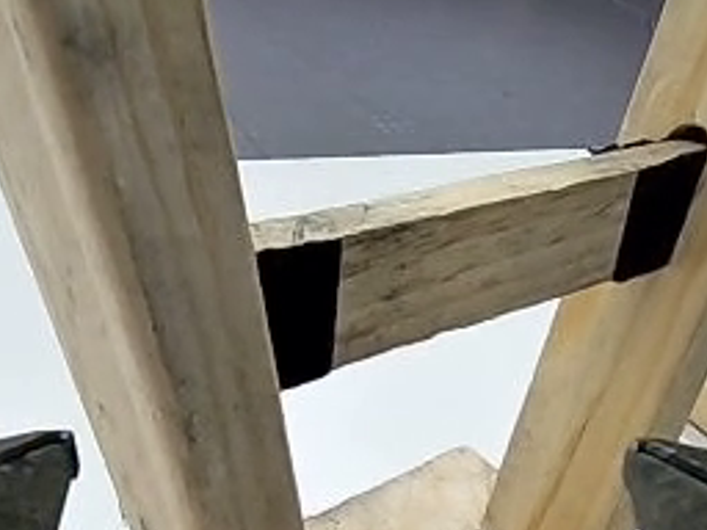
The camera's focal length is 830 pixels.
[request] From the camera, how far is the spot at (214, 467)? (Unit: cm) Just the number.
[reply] 11.1
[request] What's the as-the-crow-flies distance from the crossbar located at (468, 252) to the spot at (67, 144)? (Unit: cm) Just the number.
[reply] 7.0
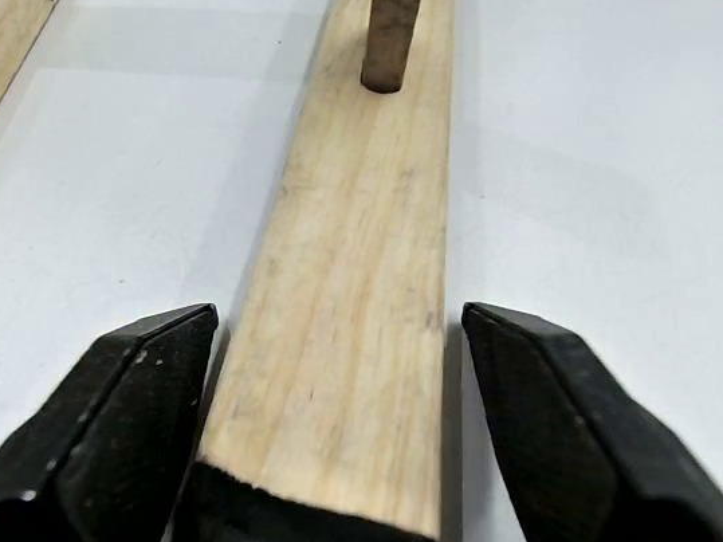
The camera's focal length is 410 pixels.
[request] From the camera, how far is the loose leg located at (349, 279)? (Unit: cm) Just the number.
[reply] 8.6
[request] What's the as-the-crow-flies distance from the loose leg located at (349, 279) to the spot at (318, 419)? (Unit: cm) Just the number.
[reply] 2.9
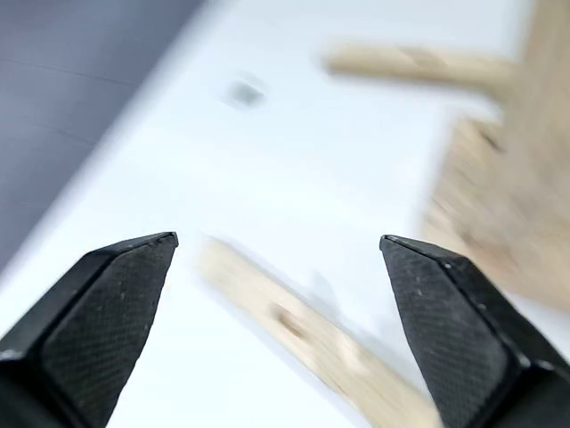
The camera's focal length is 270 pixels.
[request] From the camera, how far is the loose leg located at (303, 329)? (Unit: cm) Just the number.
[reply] 19.7
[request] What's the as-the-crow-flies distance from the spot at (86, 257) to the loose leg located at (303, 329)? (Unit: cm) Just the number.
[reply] 15.8
